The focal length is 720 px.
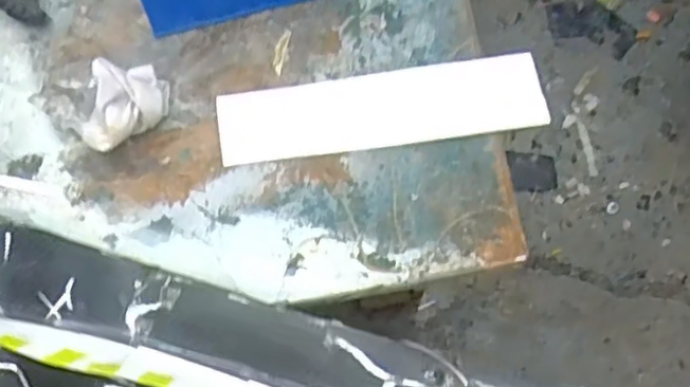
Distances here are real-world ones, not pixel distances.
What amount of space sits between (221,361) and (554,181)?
3.091ft

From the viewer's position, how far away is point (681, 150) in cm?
131.5

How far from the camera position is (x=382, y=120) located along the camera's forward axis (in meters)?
0.554

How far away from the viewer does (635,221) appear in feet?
4.241

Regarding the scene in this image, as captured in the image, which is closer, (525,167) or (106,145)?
(106,145)

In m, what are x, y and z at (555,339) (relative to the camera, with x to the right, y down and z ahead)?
(0.364, 0.254, 1.243)

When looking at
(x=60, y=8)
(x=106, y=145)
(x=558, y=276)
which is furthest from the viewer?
(x=558, y=276)

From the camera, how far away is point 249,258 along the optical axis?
53.3 cm

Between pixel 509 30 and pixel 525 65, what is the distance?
0.861 metres

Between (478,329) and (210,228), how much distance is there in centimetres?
81.0

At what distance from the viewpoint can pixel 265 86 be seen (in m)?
0.569

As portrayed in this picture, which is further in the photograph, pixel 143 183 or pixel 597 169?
pixel 597 169

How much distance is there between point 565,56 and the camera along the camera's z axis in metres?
1.367

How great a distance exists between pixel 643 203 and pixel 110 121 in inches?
41.50

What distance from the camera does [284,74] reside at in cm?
56.8

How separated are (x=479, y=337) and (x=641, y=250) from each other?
33.2 centimetres

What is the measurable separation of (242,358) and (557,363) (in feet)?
2.927

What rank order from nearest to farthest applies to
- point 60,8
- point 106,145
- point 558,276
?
point 106,145 < point 60,8 < point 558,276

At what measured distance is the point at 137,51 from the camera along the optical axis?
578 mm

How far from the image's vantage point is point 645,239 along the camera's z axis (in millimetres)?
1283

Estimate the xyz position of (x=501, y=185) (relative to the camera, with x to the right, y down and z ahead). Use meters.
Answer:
(0.118, -0.006, 0.540)

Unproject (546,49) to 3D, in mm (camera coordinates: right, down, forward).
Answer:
(386, -277, 1373)
